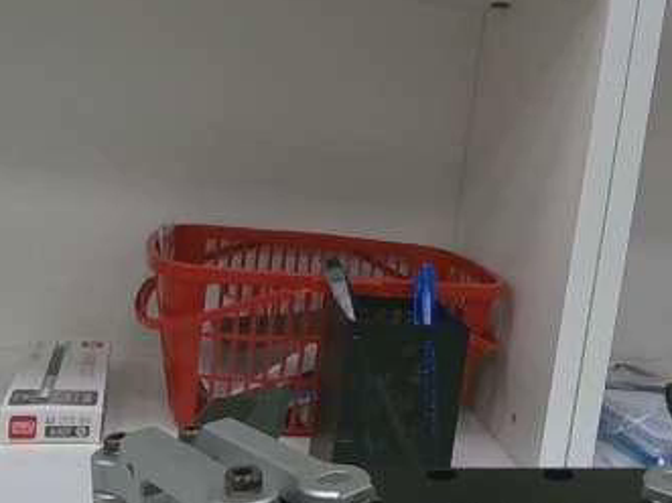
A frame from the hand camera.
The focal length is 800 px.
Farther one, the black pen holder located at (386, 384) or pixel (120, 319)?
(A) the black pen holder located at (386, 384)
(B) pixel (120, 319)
B
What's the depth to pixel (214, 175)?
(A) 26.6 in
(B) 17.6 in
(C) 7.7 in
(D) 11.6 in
A
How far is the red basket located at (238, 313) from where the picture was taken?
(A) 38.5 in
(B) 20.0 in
B
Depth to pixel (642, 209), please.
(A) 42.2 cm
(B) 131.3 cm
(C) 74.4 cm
C
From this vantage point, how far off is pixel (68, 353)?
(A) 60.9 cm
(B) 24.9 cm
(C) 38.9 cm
A
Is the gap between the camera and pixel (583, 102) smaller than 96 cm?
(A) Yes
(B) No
A
